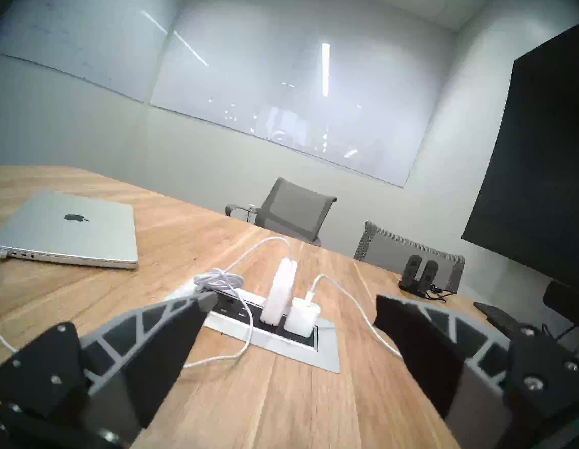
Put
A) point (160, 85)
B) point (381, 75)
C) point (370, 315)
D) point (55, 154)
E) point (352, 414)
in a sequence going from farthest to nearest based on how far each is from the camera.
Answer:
1. point (160, 85)
2. point (381, 75)
3. point (55, 154)
4. point (370, 315)
5. point (352, 414)

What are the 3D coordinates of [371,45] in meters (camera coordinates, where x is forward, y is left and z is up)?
(2.384, -0.862, 1.897)

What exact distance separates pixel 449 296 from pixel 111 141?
316.2 cm

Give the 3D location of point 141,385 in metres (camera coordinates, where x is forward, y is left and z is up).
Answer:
(0.061, 0.042, -0.045)

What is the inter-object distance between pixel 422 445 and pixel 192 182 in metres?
2.852

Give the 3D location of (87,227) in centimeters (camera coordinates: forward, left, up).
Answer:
(39.0, 35.1, -0.4)

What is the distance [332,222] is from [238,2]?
2.690 meters

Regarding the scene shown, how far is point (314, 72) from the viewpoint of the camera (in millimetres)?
2460

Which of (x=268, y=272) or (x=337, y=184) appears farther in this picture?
(x=337, y=184)

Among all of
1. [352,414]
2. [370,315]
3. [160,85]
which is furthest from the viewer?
[160,85]

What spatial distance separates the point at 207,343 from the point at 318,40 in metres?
3.022

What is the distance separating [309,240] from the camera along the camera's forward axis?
142.2 centimetres

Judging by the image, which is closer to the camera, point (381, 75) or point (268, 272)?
point (268, 272)

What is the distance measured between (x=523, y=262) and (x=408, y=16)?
293.9cm

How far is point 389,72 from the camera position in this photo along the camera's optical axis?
2399 millimetres

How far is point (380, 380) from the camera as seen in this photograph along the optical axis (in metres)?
0.295

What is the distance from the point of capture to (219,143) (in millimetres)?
2613

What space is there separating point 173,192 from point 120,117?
0.967 m

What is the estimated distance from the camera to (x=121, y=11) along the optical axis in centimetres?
183.1

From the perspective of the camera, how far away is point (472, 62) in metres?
1.836

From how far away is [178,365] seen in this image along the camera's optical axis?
79 millimetres

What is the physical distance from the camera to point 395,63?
2.383 metres

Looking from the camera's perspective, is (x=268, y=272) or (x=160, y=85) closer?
(x=268, y=272)
